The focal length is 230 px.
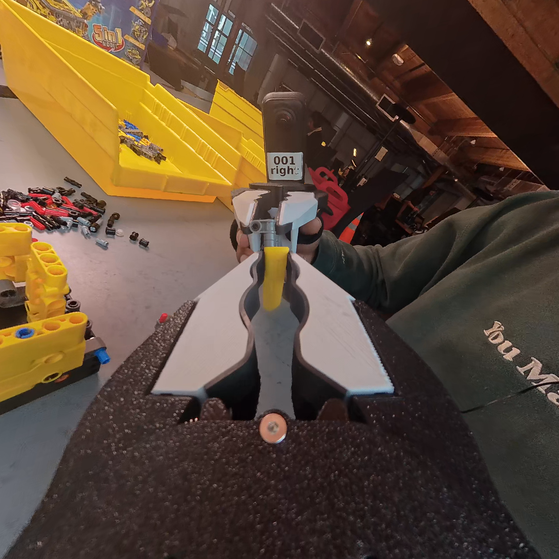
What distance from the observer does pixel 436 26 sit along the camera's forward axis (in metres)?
2.836

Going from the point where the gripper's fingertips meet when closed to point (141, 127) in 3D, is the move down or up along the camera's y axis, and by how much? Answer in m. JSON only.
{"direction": "up", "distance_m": 0.305}

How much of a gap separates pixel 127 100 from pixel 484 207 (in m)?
0.651

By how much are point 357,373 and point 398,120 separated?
4.733 meters

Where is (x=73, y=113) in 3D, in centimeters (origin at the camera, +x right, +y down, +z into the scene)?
(-24.2, -19.4, 27.5)

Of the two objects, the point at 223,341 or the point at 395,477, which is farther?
the point at 223,341

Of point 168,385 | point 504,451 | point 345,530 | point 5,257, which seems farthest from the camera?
point 504,451

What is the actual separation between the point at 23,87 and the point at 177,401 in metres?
0.504

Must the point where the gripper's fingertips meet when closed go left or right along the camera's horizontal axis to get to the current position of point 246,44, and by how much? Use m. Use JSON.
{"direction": "left", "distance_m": 0.559}

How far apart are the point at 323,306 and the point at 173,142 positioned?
0.516m

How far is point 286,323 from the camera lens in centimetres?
31.1

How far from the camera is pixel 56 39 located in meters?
0.350

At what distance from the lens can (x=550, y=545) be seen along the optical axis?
0.127m

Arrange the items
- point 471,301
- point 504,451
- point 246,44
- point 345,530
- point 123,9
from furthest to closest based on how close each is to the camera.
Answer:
point 246,44 → point 123,9 → point 471,301 → point 504,451 → point 345,530

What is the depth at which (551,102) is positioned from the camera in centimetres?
296.6

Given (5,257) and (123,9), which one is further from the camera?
(123,9)

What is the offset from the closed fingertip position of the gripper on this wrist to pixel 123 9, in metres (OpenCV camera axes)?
(-0.304, -0.510, 0.303)

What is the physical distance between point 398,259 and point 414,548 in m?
0.401

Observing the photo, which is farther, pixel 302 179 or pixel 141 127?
pixel 141 127

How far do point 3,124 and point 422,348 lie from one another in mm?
550

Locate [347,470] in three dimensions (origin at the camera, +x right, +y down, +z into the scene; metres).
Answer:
(0.013, 0.037, 0.046)

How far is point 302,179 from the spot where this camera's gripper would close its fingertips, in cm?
16.1

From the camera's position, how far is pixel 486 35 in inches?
109.54

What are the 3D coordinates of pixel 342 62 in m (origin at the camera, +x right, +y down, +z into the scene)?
(1.276, -4.379, 4.726)

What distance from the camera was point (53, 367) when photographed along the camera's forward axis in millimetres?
109

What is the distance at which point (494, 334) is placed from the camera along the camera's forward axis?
0.210 meters

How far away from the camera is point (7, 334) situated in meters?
0.088
